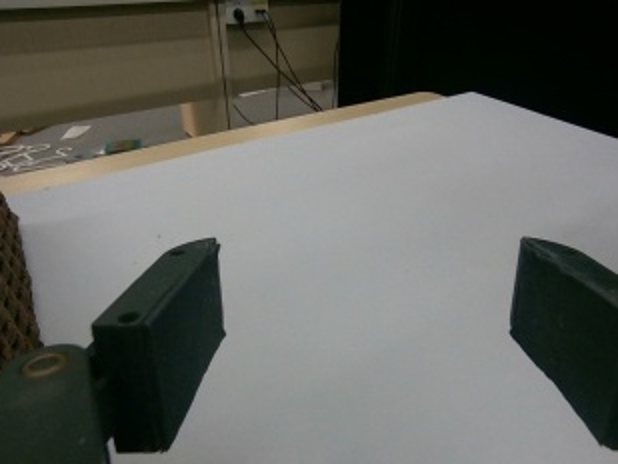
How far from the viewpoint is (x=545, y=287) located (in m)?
0.09

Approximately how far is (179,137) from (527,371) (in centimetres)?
217.1

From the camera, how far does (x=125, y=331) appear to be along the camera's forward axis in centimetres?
6.7

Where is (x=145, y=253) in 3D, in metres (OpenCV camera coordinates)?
(-0.124, 0.016, 0.335)

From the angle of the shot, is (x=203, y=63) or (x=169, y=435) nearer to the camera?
(x=169, y=435)

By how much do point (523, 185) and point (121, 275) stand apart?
14.78 inches

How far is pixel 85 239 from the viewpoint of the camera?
35.0cm

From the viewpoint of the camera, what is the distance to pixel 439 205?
394 millimetres

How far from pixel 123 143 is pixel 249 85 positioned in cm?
66.4

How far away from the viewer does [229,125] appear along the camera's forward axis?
1.81m

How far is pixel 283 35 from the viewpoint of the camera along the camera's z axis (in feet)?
5.68

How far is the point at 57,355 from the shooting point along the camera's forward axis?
0.07m

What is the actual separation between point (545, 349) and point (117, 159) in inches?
20.78

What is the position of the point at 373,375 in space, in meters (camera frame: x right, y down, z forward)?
(0.036, 0.080, 0.239)

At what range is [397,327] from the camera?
0.27 m

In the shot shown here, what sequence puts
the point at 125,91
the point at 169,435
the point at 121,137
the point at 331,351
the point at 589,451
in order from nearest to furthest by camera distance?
the point at 169,435
the point at 589,451
the point at 331,351
the point at 125,91
the point at 121,137

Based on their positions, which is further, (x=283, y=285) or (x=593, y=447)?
(x=283, y=285)

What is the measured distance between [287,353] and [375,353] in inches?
2.02

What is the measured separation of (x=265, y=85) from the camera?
1.80m

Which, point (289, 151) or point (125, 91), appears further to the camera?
point (125, 91)

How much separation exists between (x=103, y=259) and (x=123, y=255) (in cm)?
1.4

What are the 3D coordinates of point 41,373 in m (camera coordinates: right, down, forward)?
(-0.038, 0.020, 0.063)

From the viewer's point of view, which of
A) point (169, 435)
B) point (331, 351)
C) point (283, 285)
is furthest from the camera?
point (283, 285)
